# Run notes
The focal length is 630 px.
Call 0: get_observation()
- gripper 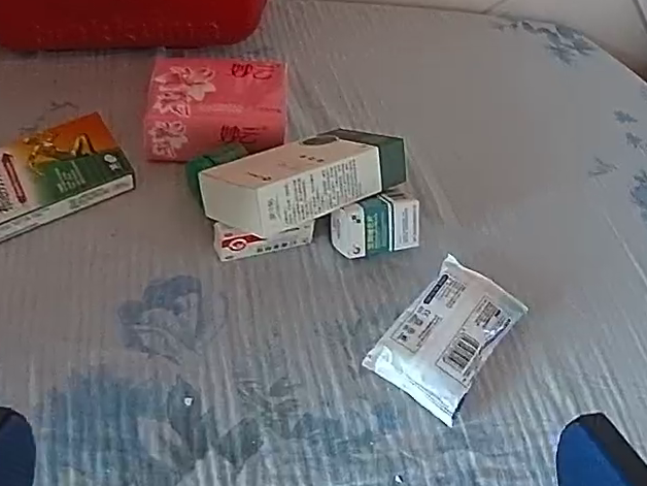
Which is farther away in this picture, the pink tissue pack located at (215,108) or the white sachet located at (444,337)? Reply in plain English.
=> The more distant is the pink tissue pack.
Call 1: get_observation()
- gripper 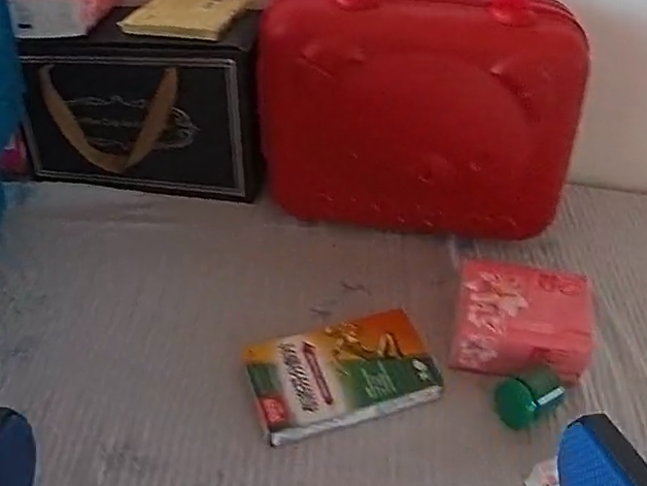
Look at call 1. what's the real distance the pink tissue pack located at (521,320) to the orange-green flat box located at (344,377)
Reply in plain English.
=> They're about 14.9 centimetres apart.
